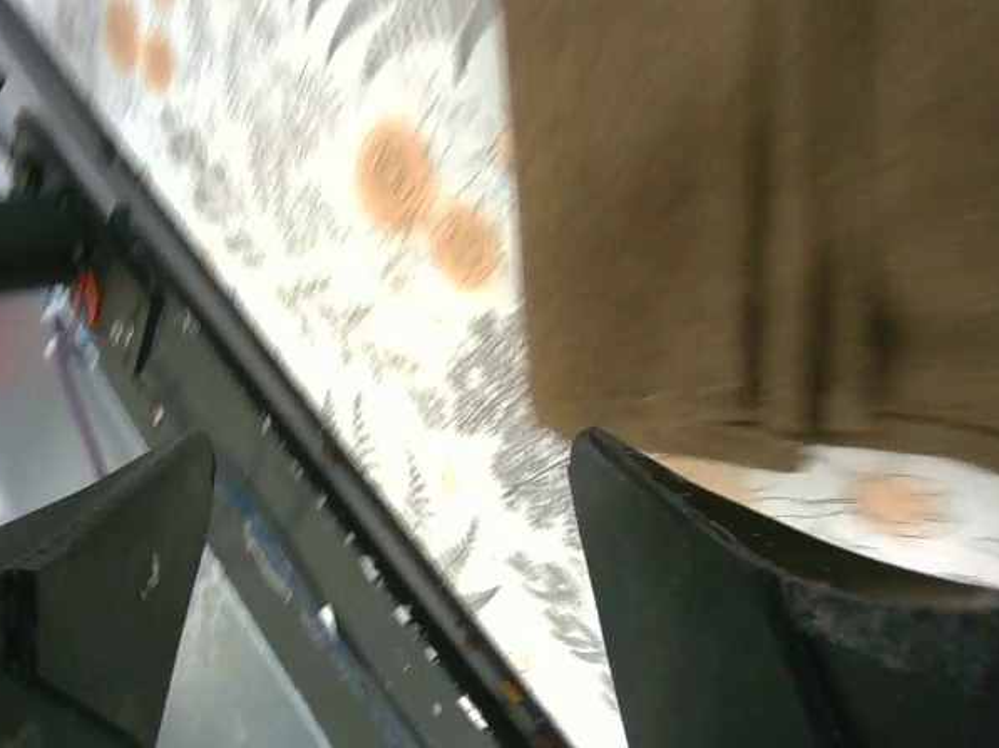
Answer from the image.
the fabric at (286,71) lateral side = left
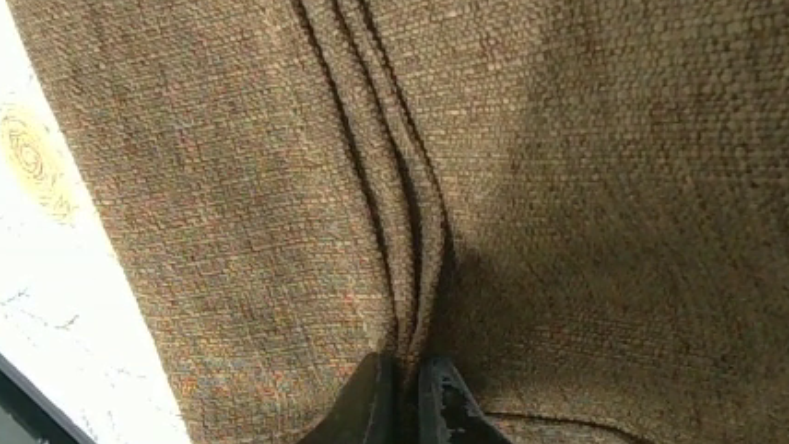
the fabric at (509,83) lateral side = right
